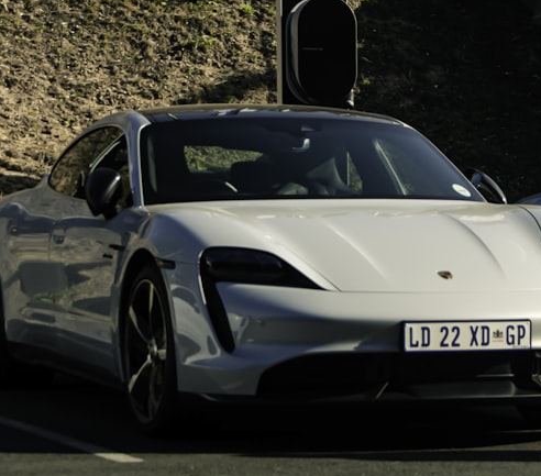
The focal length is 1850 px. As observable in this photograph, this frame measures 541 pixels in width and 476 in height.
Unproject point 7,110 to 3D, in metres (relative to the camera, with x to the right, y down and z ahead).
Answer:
(-2.66, -1.29, 18.65)

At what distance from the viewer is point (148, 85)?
19715mm

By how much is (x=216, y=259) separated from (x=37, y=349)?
232cm

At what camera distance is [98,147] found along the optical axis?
376 inches

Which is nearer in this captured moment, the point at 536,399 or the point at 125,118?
the point at 536,399

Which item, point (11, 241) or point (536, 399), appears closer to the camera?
point (536, 399)

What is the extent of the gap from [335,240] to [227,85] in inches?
482

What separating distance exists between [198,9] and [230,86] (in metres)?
1.77

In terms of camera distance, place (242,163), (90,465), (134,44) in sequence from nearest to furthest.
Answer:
(90,465)
(242,163)
(134,44)

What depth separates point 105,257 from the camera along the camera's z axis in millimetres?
8557

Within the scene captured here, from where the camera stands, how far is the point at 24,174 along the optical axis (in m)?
17.4

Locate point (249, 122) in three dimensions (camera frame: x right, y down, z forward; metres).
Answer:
(-0.11, -0.57, 9.10)

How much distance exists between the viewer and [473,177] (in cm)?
915

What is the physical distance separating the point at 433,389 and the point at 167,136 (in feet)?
7.23

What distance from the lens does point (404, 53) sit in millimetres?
21106

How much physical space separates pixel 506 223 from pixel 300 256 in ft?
3.59

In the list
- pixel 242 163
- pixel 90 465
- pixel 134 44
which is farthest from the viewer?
pixel 134 44

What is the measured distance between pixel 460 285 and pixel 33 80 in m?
12.3

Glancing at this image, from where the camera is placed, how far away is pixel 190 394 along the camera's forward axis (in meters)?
7.61

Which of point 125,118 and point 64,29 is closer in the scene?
point 125,118

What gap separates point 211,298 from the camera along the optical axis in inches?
295

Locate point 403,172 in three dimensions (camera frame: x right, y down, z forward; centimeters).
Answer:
(65, -32, 903)

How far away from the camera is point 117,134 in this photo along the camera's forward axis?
9.34 metres
